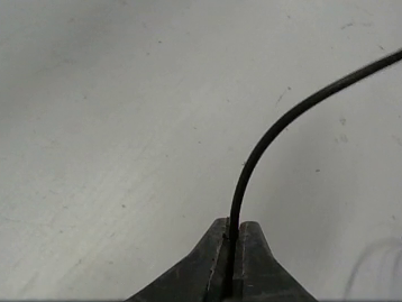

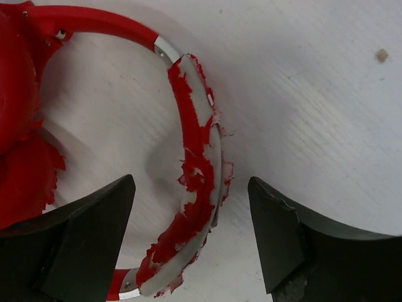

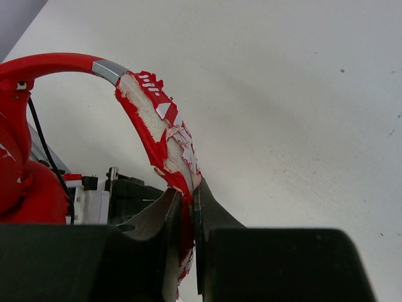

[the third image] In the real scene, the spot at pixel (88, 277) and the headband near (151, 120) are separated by 0.085 metres, point to point.
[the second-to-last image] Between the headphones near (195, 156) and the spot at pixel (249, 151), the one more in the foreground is the headphones near (195, 156).
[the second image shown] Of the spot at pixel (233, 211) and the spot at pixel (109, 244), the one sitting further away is the spot at pixel (233, 211).
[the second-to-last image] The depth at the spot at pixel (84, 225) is 0.087 metres.
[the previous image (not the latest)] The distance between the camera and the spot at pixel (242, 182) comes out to 0.156 metres.
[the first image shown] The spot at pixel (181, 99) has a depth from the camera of 0.296 metres.
